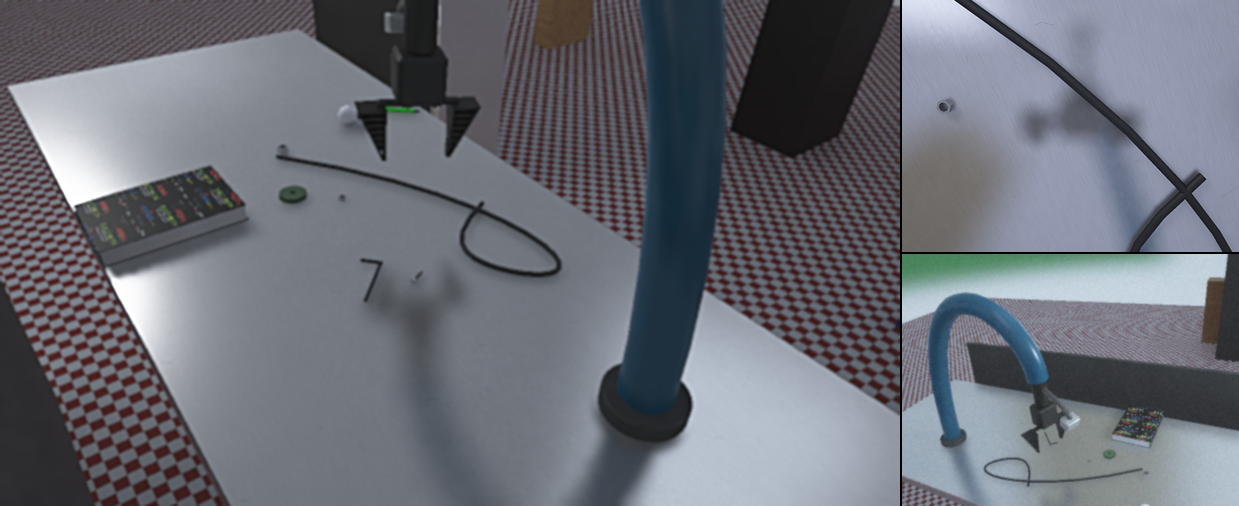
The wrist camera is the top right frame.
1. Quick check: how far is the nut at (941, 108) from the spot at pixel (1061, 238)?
0.142 m.
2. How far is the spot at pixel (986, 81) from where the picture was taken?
0.217 m.
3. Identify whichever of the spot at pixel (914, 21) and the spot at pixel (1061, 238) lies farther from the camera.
The spot at pixel (1061, 238).
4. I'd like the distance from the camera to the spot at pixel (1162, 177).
0.234 m.
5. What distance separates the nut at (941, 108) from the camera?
0.222 m.
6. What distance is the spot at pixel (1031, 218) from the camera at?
0.249 m.
